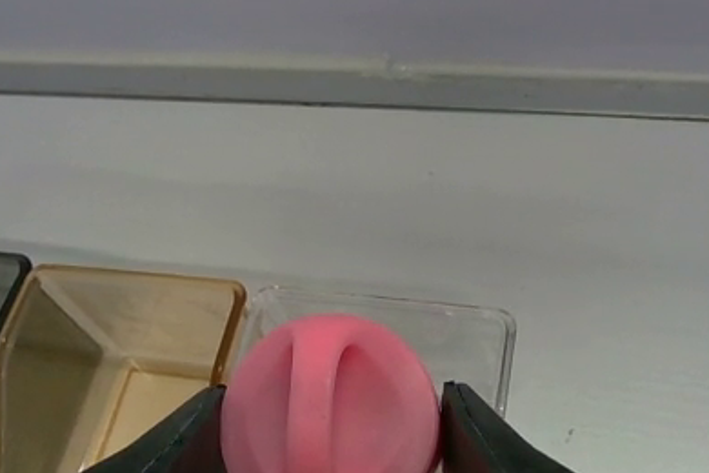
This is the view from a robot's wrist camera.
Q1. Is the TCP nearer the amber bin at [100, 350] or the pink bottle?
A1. the pink bottle

